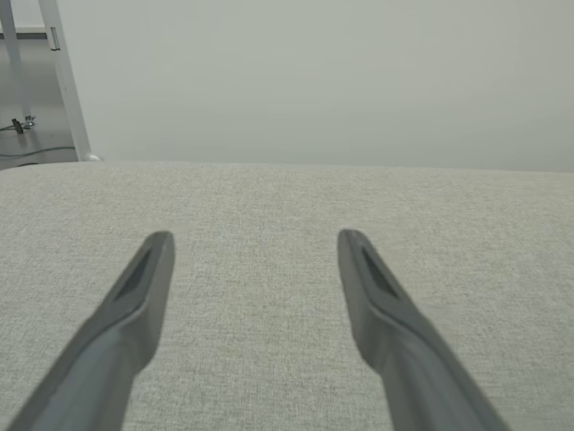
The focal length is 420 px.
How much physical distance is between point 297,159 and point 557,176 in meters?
0.352

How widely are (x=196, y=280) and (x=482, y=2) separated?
515 mm

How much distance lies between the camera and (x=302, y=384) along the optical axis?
0.213m

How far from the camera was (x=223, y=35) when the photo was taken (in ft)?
1.900

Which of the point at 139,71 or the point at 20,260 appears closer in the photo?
the point at 20,260

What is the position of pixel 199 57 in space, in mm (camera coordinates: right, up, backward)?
(-129, 234, -598)

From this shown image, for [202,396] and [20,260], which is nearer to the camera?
[202,396]

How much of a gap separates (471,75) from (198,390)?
0.565 m

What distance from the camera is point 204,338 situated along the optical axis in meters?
0.233

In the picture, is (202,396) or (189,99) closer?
(202,396)

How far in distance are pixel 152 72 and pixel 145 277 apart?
0.603 meters

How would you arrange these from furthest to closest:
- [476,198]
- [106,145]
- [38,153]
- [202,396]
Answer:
[38,153] > [106,145] > [476,198] > [202,396]

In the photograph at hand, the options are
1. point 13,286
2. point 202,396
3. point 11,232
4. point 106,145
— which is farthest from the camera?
point 106,145

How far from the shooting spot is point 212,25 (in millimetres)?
572

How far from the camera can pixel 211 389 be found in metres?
0.208

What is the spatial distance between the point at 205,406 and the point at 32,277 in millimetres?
162

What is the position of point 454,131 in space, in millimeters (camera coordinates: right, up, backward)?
(247, 125, -643)

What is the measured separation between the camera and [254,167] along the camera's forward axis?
433 mm

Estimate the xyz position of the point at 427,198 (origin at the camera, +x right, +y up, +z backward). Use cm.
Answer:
(12.2, 1.5, -37.8)

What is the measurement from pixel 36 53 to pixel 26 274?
2623mm

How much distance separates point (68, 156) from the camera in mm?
1273

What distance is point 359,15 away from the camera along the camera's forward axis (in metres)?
0.558

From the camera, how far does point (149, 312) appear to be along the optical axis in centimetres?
7.9
